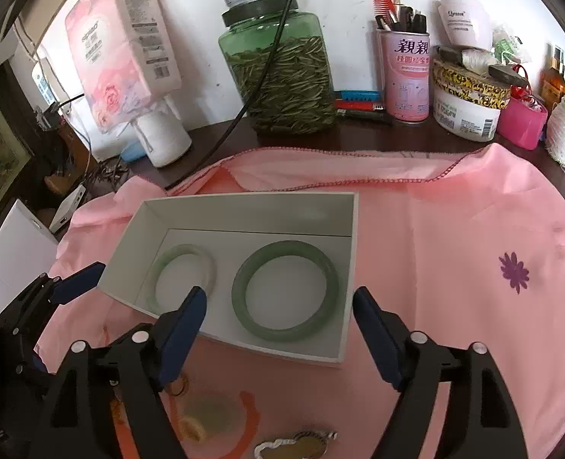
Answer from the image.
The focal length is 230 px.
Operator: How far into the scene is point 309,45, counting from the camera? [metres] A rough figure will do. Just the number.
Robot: 0.18
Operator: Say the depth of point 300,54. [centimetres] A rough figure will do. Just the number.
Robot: 19
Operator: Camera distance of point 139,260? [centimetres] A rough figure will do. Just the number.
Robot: 18
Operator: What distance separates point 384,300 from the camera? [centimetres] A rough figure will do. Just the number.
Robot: 13
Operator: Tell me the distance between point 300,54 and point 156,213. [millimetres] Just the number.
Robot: 215
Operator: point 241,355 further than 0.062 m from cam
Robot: Yes.
